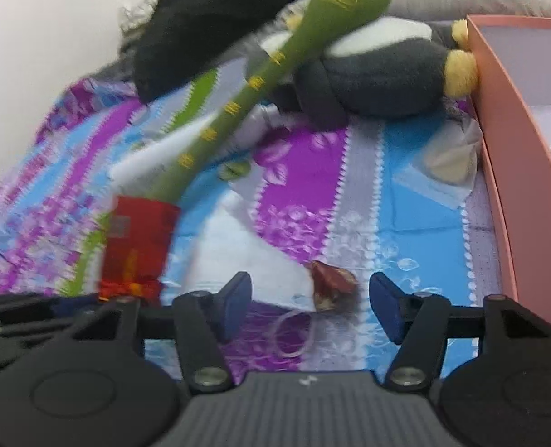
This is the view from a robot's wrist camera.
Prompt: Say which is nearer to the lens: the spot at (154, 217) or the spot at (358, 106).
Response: the spot at (154, 217)

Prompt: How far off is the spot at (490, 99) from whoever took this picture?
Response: approximately 0.219 m

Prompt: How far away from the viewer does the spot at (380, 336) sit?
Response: approximately 0.206 m

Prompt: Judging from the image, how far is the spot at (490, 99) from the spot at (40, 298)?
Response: approximately 0.367 m

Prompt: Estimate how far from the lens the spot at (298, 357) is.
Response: approximately 0.217 m

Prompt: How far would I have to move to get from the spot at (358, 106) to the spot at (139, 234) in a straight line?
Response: approximately 0.257 m

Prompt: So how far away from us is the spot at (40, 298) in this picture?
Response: approximately 0.183 m

